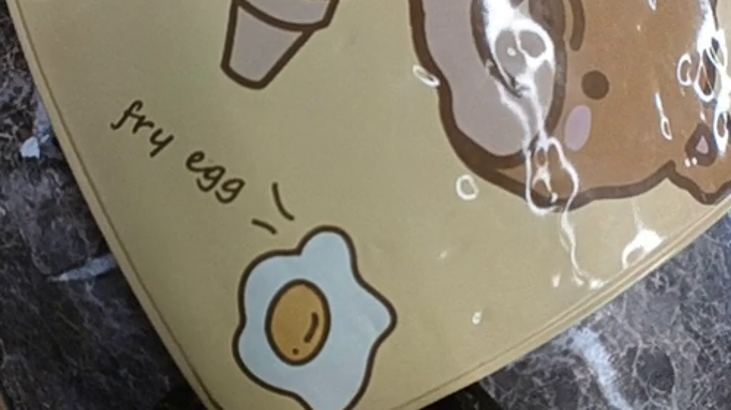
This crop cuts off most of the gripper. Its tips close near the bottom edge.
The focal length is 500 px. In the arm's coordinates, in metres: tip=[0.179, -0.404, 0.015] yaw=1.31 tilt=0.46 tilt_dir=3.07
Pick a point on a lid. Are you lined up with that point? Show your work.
Lid: pixel (405, 68)
Going straight down, the gripper lands at: (325, 408)
Error right in the image: about 0.016 m
Error up in the image: about 0.065 m
Image right, in the arm's axes = (cos(yaw), sin(yaw)) = (cos(1.31), sin(1.31)) = (0.258, 0.966)
Image up, in the arm's axes = (-sin(yaw), cos(yaw)) = (-0.966, 0.258)
Move = error right * image right + error up * image up = 0.016 * (0.258, 0.966) + 0.065 * (-0.966, 0.258) = (-0.059, 0.032) m
Target = tip + move = (0.179, -0.404) + (-0.059, 0.032) = (0.120, -0.372) m
Length of the move = sqrt((-0.059)^2 + 0.032^2) = 0.067 m
Lined up (within 0.02 m)? 0.067 >= 0.02, so no
